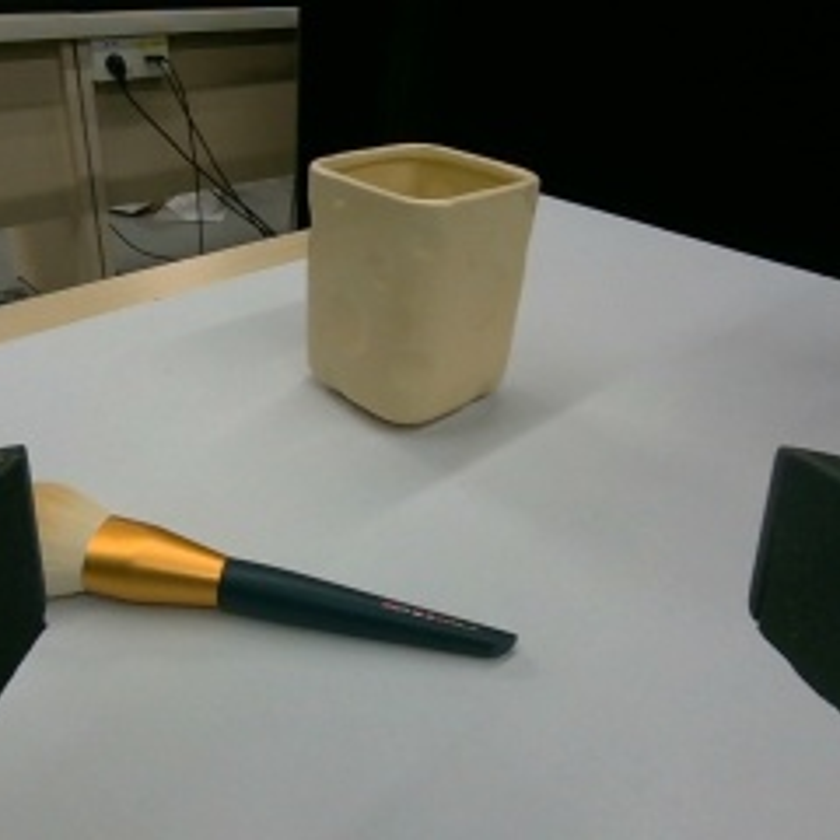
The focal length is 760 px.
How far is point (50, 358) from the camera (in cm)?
40.4
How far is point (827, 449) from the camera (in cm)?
35.6
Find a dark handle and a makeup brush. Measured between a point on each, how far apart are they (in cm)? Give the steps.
Dark handle: at (267, 593), depth ≈ 24.6 cm
Makeup brush: at (117, 558), depth ≈ 24.8 cm
Difference in the image plane ≈ 5.1 cm
Depth difference = 24.8 - 24.6 = 0.2 cm
Distance = sqrt(difference in the image plane^2 + depth difference^2) = sqrt(5.1^2 + 0.2^2) = 5.1 cm
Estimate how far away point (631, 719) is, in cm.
22.5
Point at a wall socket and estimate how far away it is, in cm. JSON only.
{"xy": [141, 47], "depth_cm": 146.0}
